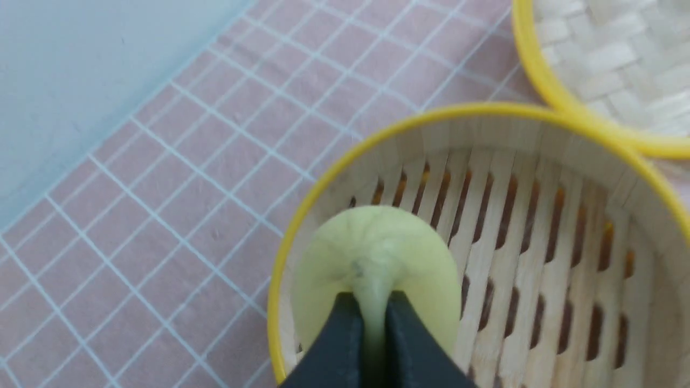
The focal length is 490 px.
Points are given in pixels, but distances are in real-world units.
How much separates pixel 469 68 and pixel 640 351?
0.804 ft

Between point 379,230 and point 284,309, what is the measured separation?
18.1cm

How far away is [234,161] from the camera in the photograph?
0.409 meters

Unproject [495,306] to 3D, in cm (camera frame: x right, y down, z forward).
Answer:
(8.6, 6.3, 28.5)

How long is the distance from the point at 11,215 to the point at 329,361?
0.445 m

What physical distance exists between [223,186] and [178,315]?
0.108 m

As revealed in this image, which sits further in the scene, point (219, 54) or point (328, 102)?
point (219, 54)

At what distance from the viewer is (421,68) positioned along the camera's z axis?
0.414 m

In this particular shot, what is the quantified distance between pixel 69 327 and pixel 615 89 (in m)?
0.435

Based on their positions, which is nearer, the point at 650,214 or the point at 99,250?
the point at 650,214

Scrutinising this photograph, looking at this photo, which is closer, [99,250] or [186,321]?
[186,321]

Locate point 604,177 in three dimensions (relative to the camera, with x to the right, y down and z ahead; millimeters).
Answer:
(148, -13, 283)

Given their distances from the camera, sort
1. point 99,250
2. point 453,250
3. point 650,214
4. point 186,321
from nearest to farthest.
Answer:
point 650,214, point 453,250, point 186,321, point 99,250

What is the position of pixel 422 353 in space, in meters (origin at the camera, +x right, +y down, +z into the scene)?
(0.013, 0.027, 0.086)

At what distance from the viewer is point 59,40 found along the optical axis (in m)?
0.380

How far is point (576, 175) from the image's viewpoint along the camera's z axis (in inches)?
11.59

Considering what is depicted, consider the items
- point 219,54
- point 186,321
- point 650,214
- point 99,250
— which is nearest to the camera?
point 650,214

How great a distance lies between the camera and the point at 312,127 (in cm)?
40.9

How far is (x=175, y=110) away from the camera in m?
0.454

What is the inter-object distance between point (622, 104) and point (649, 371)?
186 mm

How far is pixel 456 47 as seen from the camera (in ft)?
1.370

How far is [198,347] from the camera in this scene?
0.336 metres

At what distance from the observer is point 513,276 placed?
0.951 feet
